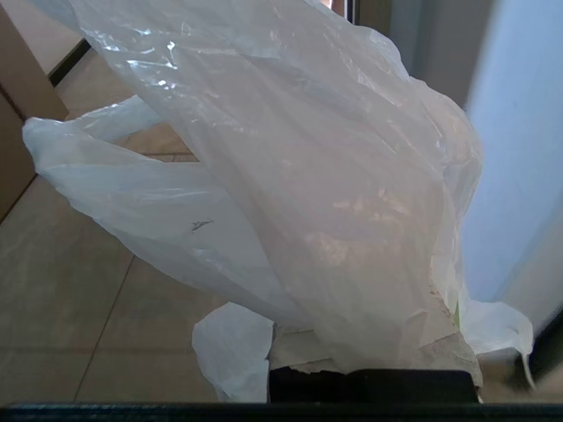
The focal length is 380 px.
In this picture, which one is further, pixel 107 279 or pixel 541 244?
pixel 107 279

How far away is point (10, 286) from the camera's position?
0.933 m

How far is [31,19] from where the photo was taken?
1484 millimetres

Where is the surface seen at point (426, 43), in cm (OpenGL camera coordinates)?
(30.5, 35.4, -76.7)

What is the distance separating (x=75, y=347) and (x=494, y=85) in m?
0.887

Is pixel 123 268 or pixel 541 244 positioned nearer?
pixel 541 244

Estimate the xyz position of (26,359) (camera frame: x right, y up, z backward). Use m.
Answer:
(-0.505, -0.297, -0.803)

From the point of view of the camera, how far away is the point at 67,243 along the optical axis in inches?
39.59

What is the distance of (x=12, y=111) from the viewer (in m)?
1.125

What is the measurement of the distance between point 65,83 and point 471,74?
1.592 meters

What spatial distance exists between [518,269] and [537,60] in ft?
0.754

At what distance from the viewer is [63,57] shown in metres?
1.626

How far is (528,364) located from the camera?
57.1 centimetres

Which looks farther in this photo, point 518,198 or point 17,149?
point 17,149

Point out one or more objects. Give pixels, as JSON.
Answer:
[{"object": "trash bag", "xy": [318, 194]}]

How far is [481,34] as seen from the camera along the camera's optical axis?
0.487 meters

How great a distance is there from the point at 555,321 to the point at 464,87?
1.203 ft

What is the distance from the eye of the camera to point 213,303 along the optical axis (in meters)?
0.856
